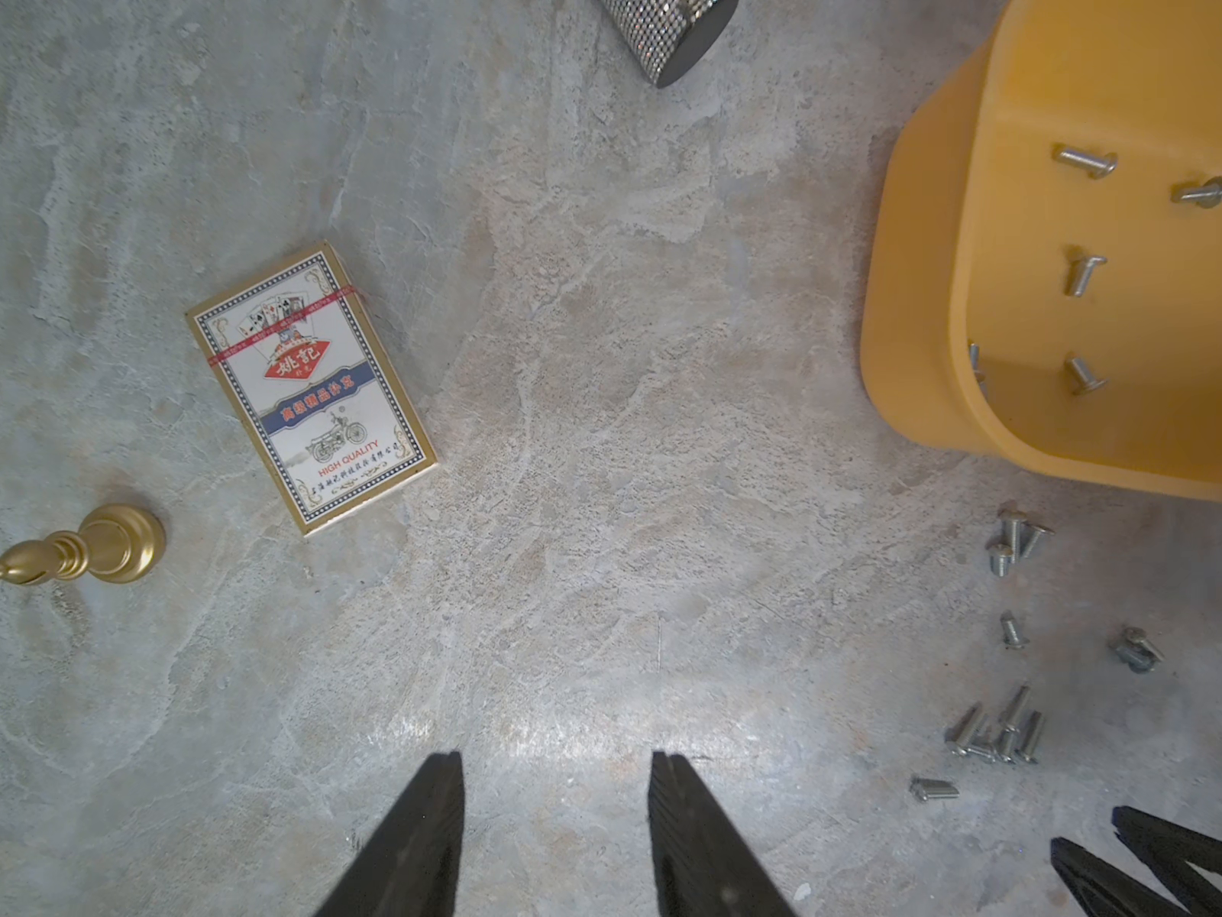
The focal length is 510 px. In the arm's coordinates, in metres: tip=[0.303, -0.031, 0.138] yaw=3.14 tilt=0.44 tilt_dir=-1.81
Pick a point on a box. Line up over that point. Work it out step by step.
Box: pixel (287, 338)
Going straight down, the gripper lands at: (533, 589)
Gap right in the image ~ -0.090 m
Gap up in the image ~ 0.094 m
Image right, in the arm's axes = (cos(yaw), sin(yaw)) = (cos(3.14), sin(3.14)) = (-1.000, 0.002)
Image up, in the arm's axes = (-sin(yaw), cos(yaw)) = (-0.002, -1.000)
Move = gap right * image right + gap up * image up = -0.090 * (-1.000, 0.002) + 0.094 * (-0.002, -1.000) = (0.090, -0.094) m
New position = tip + move = (0.303, -0.031) + (0.090, -0.094) = (0.393, -0.125) m
Length of the move = sqrt(0.090**2 + (-0.094)**2) = 0.130 m
Lined up to begin with (within 0.02 m)? 0.130 >= 0.02, so no
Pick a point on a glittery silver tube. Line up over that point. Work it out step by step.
Glittery silver tube: pixel (669, 30)
Going straight down, the gripper lands at: (533, 589)
Gap right in the image ~ 0.048 m
Gap up in the image ~ 0.194 m
Image right, in the arm's axes = (cos(yaw), sin(yaw)) = (cos(3.14), sin(3.14)) = (-1.000, 0.002)
Image up, in the arm's axes = (-sin(yaw), cos(yaw)) = (-0.002, -1.000)
Move = gap right * image right + gap up * image up = 0.048 * (-1.000, 0.002) + 0.194 * (-0.002, -1.000) = (-0.048, -0.194) m
New position = tip + move = (0.303, -0.031) + (-0.048, -0.194) = (0.255, -0.225) m
Length of the move = sqrt((-0.048)**2 + (-0.194)**2) = 0.200 m
Lined up to begin with (within 0.02 m)? 0.200 >= 0.02, so no
